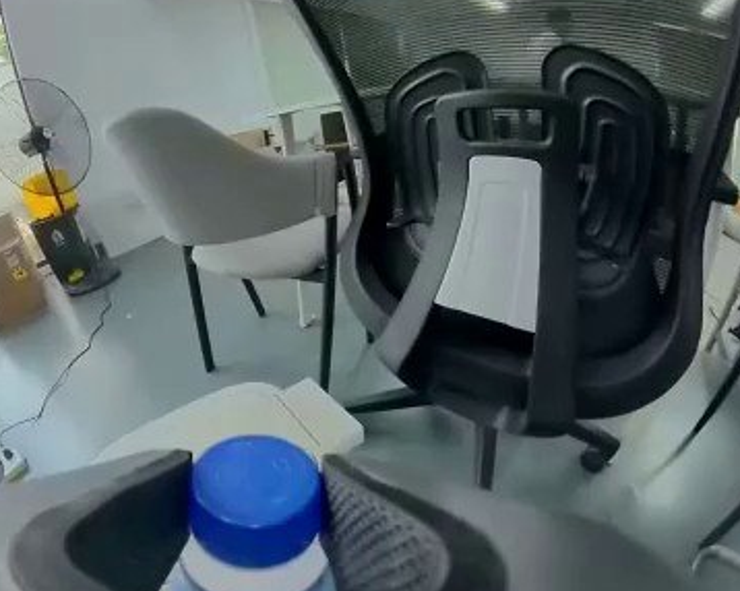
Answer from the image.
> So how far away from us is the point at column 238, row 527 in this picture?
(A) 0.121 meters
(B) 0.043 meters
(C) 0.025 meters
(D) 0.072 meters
(D)
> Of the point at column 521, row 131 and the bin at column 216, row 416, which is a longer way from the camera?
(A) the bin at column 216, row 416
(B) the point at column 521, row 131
(A)
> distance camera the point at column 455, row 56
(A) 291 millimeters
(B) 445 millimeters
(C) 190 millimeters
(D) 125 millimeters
(A)
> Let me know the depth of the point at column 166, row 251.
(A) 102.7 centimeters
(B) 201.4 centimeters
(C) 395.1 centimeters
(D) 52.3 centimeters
(B)
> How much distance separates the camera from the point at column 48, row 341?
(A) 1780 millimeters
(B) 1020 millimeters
(B)
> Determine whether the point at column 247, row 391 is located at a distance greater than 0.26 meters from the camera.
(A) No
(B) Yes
(B)
